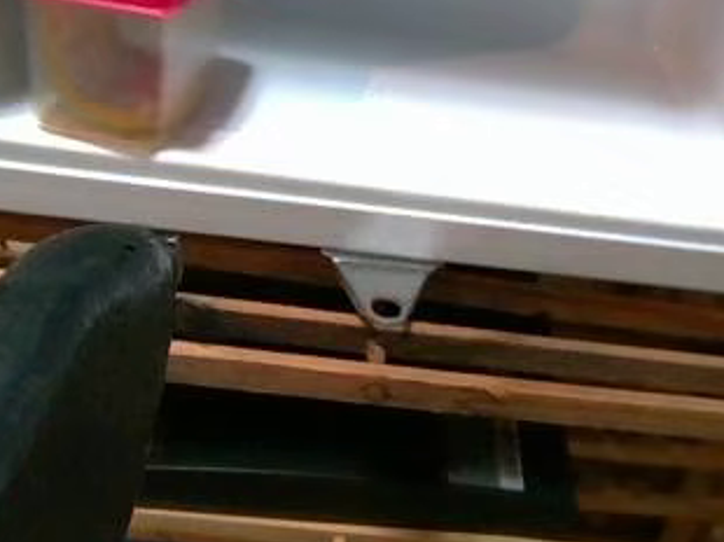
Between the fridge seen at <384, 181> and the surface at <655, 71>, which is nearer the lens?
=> the fridge seen at <384, 181>
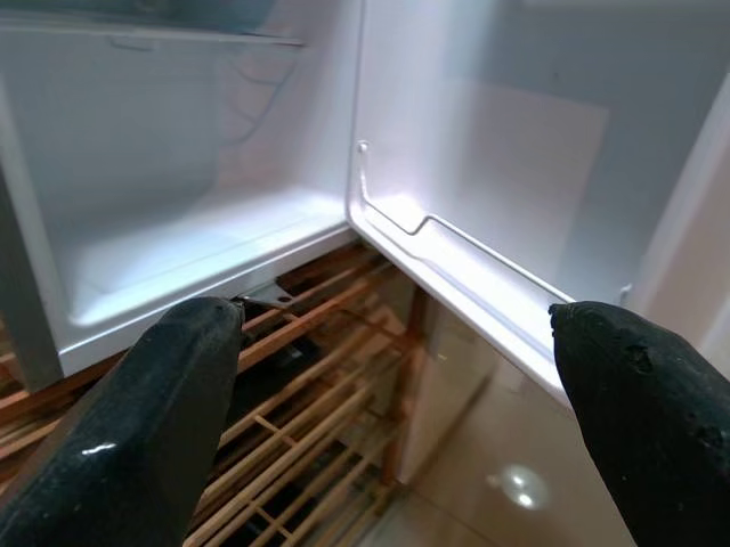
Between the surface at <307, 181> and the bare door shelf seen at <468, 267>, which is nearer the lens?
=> the bare door shelf seen at <468, 267>
